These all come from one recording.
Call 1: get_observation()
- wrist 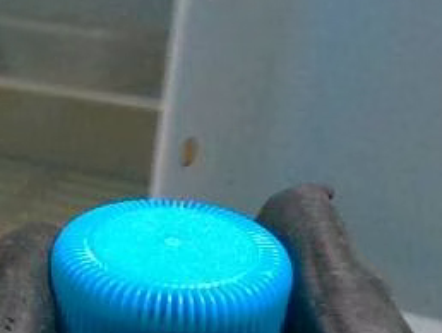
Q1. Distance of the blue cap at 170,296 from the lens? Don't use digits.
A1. seven centimetres

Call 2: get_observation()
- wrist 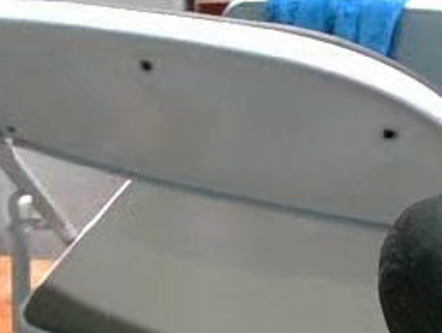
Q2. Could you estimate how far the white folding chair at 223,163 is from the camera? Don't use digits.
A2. fifty centimetres

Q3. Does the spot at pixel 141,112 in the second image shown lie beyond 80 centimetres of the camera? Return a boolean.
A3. false

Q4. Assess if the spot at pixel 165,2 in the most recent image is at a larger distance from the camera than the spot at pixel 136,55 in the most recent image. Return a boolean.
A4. true

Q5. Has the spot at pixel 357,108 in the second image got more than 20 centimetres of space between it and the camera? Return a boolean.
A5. true

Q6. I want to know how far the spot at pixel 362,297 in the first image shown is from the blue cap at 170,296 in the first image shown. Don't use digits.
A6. two centimetres

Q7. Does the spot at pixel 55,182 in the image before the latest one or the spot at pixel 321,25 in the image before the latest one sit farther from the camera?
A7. the spot at pixel 55,182 in the image before the latest one

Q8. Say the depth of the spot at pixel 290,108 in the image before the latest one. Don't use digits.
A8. thirty-eight centimetres

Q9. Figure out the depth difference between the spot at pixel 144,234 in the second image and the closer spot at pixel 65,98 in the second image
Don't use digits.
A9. twenty-nine centimetres

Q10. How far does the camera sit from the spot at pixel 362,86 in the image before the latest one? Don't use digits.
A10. thirty-seven centimetres

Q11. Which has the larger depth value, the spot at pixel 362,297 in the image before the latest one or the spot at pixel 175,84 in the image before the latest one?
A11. the spot at pixel 175,84 in the image before the latest one

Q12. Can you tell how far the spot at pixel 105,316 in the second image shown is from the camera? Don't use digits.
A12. sixty-nine centimetres

